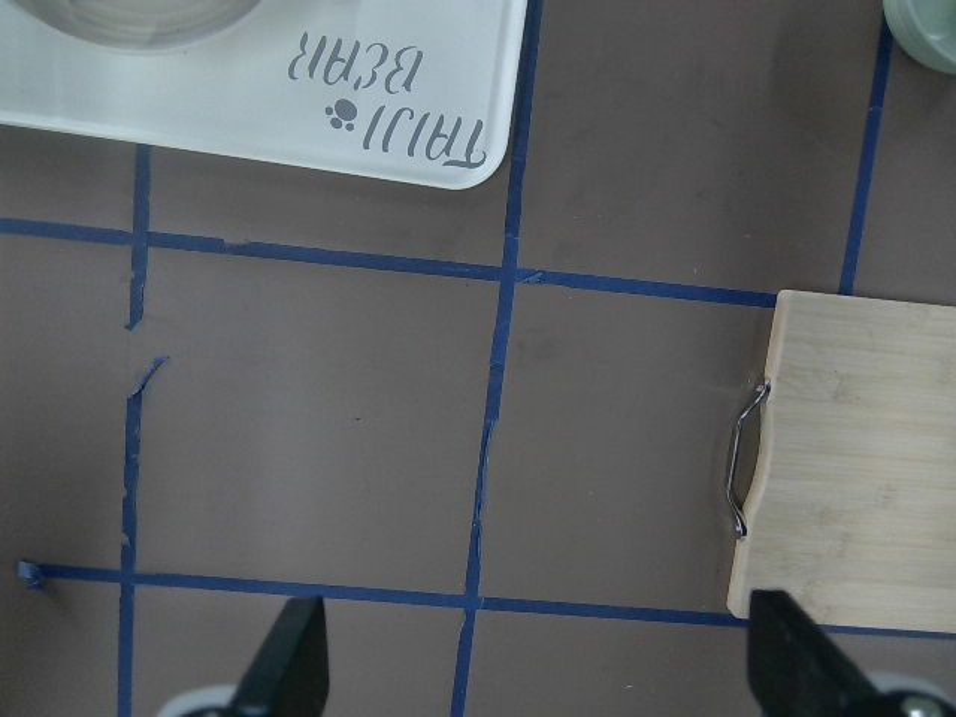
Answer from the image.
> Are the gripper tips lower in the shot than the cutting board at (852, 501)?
Yes.
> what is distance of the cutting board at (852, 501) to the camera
487 mm.
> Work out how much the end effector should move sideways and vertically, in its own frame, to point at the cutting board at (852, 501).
248 mm right, 78 mm down.
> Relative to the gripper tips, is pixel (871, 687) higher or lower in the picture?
Lower.
